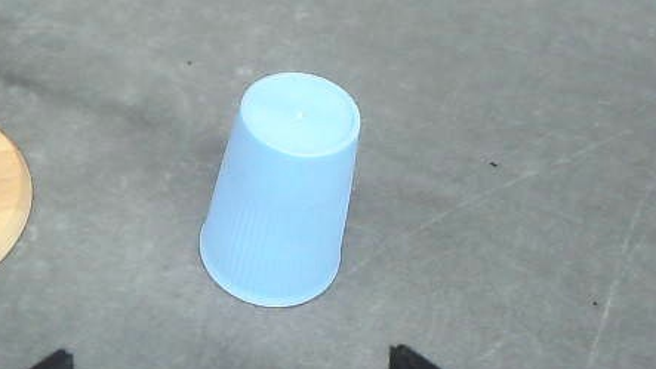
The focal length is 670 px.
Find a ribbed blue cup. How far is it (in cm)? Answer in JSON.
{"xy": [273, 230], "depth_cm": 33.4}
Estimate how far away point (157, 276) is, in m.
0.378
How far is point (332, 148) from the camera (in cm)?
30.5
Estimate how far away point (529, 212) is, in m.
0.436
